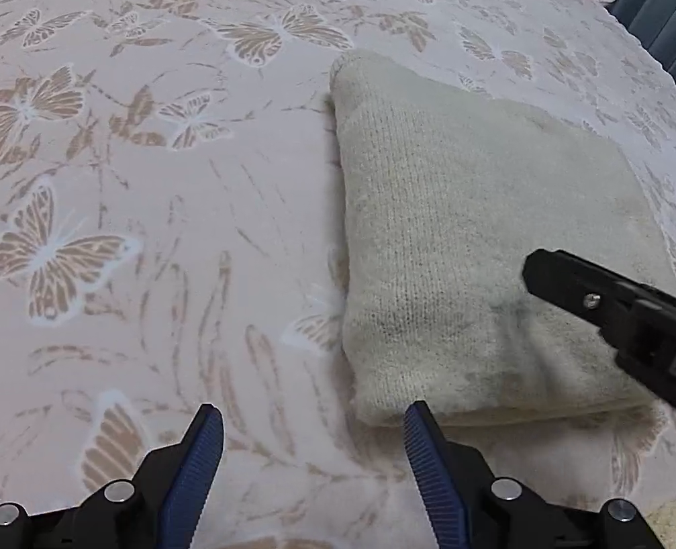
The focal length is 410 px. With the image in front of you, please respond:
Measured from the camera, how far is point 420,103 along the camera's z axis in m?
0.241

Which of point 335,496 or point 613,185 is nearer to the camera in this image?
point 335,496

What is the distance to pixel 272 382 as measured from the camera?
0.670 feet

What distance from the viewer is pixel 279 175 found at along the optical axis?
279 millimetres

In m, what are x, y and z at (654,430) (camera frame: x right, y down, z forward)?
(0.253, 0.116, 0.237)

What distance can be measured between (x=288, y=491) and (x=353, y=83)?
0.826ft

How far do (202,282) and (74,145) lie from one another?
168 mm

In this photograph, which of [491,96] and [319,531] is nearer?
[319,531]

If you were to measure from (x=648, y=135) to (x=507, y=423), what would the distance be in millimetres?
604

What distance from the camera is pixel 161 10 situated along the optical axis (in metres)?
0.389

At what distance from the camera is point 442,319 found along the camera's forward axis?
0.567ft

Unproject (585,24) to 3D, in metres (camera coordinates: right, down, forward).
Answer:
(0.638, -0.647, 0.772)

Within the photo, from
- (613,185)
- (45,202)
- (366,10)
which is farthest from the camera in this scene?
(366,10)

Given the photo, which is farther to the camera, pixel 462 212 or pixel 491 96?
pixel 491 96

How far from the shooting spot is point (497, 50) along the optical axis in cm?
48.2

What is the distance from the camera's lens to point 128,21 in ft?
1.207

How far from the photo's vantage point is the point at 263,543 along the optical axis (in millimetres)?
165

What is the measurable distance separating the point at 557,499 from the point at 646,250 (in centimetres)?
18.1

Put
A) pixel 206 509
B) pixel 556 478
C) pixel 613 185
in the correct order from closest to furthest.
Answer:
pixel 206 509 → pixel 556 478 → pixel 613 185

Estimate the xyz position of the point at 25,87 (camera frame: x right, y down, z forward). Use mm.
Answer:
(-302, -193, 289)

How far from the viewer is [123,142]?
0.889 feet

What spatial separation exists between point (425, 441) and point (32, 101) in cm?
41.1

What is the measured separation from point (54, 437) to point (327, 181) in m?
0.235
